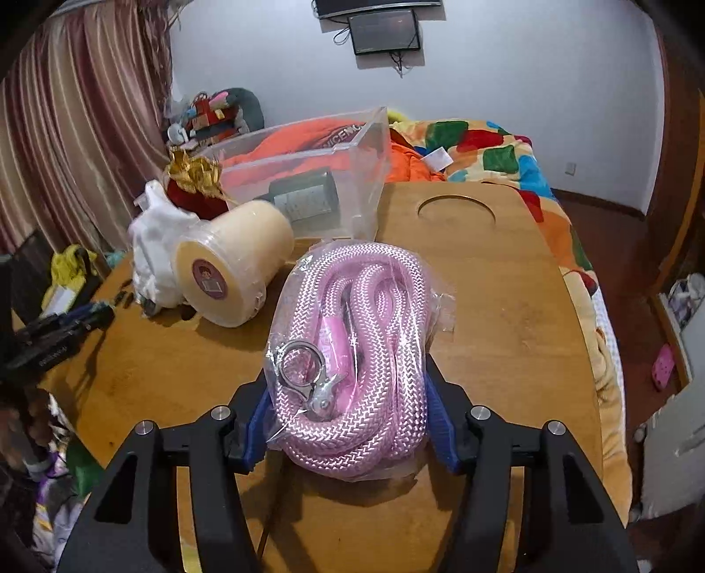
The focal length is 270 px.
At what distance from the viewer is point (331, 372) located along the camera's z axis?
10.2 cm

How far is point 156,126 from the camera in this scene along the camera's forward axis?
1.354 m

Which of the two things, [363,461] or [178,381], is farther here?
[178,381]

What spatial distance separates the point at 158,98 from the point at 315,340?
2414 millimetres

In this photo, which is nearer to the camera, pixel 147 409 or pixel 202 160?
pixel 147 409

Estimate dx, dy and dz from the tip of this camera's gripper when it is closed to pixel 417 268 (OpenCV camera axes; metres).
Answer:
(0.035, -0.049, 0.004)

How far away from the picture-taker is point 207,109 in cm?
132.5

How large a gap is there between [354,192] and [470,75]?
5.586 ft

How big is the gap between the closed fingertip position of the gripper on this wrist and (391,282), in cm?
4.7

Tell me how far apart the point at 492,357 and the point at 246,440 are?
118 mm

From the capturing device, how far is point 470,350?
128 millimetres

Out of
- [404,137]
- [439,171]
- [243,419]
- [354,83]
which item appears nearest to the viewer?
[243,419]

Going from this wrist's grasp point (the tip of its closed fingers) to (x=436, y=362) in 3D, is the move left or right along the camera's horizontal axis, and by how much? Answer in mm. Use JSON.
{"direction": "right", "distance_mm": 44}

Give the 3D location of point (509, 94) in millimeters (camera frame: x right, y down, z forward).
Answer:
(991, -1203, 1102)

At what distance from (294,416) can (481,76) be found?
6.075 feet

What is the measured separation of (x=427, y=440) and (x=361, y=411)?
0.133ft

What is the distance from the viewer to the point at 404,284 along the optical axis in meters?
0.132

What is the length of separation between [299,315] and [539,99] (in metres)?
1.938

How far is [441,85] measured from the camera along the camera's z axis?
121.6 cm

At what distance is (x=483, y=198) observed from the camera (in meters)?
0.226

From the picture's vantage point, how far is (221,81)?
1.422m

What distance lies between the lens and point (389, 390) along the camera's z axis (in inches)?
3.66

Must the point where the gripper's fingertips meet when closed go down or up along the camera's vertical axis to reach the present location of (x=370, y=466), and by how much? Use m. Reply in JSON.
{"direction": "down", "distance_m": 0.025}

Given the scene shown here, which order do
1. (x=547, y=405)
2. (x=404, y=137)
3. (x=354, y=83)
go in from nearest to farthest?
1. (x=547, y=405)
2. (x=404, y=137)
3. (x=354, y=83)

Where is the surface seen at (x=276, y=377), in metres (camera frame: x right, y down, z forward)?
(-0.027, 0.032, 0.098)

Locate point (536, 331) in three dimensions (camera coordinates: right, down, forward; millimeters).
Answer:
(107, 22, 126)

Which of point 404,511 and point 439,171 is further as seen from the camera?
point 439,171
